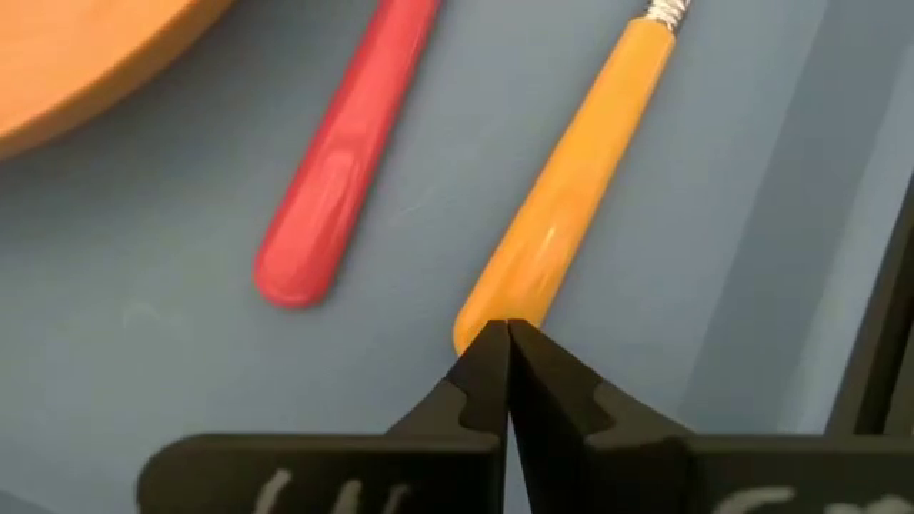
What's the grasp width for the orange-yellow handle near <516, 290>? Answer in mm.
15 mm.
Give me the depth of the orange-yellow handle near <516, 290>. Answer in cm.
10.4 cm.
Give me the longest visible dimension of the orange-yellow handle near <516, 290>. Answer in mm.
81 mm.
